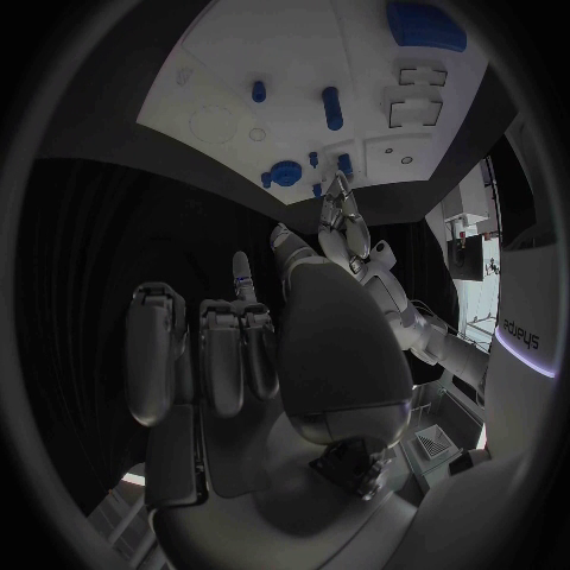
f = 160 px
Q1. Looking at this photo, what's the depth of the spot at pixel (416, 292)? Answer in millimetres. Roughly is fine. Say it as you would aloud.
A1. one thousand ninety-five millimetres

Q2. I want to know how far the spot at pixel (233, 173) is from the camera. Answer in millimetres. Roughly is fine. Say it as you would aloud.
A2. two hundred eighty millimetres

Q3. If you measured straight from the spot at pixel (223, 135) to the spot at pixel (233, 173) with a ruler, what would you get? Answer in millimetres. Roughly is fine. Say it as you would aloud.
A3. one hundred three millimetres

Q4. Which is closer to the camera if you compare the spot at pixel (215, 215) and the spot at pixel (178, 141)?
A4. the spot at pixel (178, 141)

